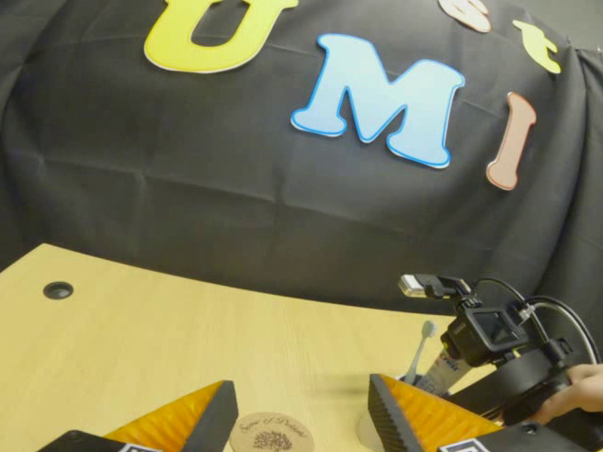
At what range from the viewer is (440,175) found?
728mm

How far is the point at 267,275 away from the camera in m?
0.730

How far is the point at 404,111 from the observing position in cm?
66.8

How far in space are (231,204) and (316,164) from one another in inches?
8.84

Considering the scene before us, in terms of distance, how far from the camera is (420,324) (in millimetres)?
644

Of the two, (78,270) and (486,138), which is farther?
(486,138)

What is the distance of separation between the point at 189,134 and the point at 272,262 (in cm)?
40.6

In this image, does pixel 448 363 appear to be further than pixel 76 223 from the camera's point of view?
No

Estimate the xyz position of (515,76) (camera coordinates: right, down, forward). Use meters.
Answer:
(0.712, -0.602, 0.671)

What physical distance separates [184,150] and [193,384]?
549mm

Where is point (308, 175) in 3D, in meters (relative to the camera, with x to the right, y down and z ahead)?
(0.016, -0.137, 0.680)

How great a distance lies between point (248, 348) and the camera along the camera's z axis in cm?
43.7

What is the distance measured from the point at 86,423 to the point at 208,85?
0.745 meters

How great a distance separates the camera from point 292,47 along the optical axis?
0.593 metres

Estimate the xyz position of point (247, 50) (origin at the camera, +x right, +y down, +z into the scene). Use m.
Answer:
(-0.128, -0.485, 0.586)

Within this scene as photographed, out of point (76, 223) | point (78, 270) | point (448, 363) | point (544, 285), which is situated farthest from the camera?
point (544, 285)

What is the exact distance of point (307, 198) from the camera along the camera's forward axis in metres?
0.694

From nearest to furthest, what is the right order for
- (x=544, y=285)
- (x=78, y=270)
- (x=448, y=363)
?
(x=448, y=363)
(x=78, y=270)
(x=544, y=285)

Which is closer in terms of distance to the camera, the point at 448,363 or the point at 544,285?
the point at 448,363

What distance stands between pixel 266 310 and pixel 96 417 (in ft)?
1.298

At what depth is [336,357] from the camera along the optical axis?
1.520ft

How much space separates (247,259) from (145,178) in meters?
0.340

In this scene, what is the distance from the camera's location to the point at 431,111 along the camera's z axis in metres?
0.673
